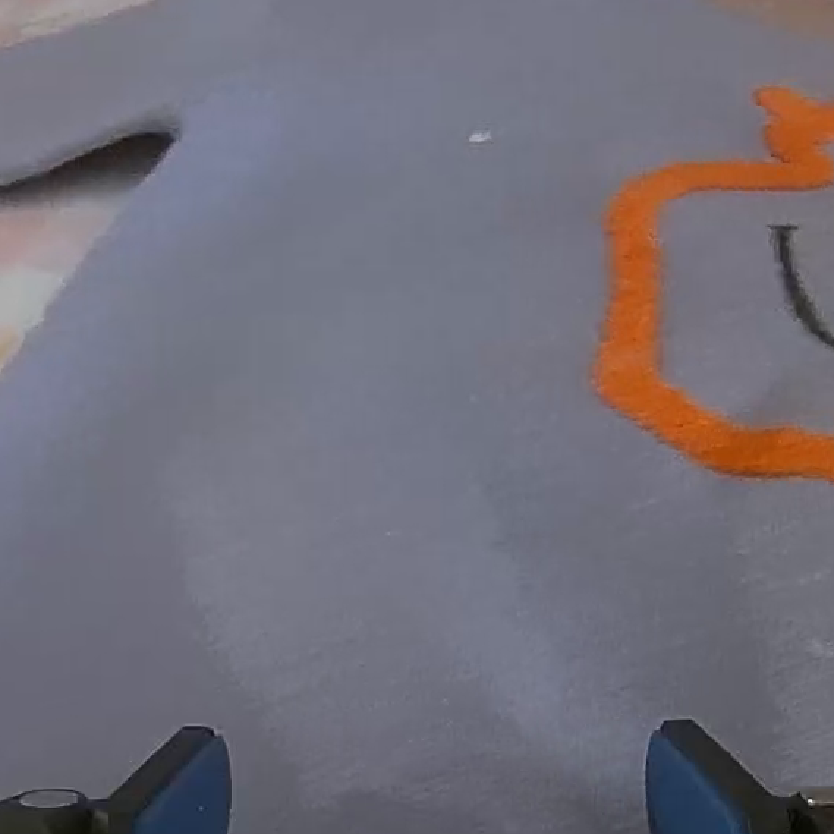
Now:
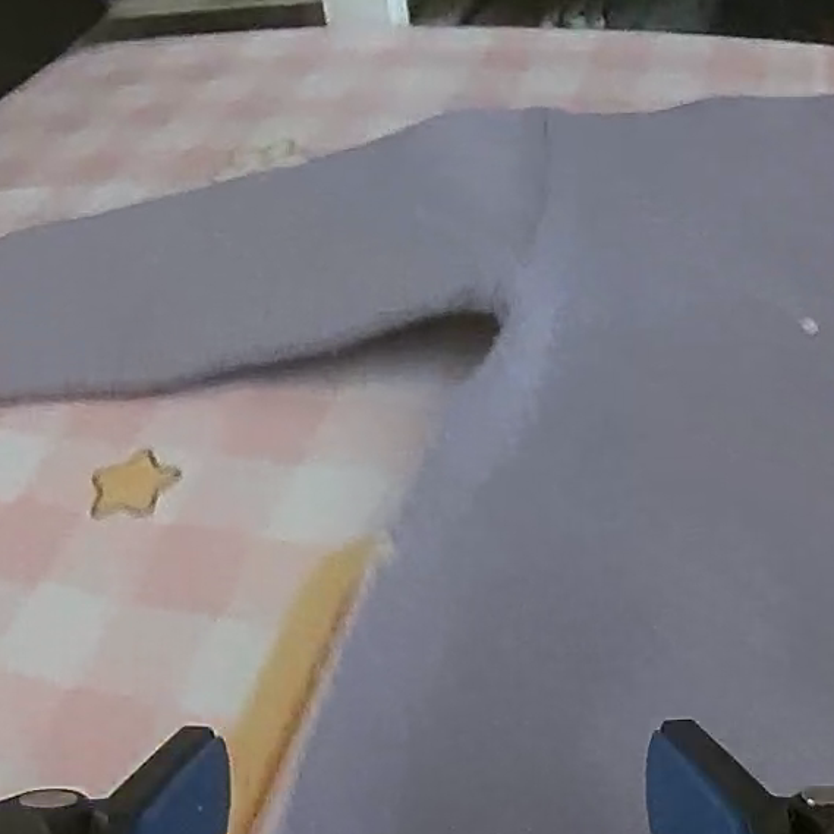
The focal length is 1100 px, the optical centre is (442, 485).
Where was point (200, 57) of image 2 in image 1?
out of view
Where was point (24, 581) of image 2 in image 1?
out of view
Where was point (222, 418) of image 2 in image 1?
out of view
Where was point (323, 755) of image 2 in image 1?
out of view
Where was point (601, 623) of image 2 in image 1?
[211, 374]
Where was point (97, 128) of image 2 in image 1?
out of view
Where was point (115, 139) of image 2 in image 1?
out of view
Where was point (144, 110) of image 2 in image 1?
out of view
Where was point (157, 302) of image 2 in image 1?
out of view
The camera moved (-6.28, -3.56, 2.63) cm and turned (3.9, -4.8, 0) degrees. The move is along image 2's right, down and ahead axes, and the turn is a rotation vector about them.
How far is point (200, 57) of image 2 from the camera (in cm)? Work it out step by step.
Same point in image 1: out of view, so can't triangulate
Estimated depth ≈ 52.6 cm
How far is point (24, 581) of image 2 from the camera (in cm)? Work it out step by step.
Same point in image 1: out of view, so can't triangulate
Estimated depth ≈ 26.1 cm
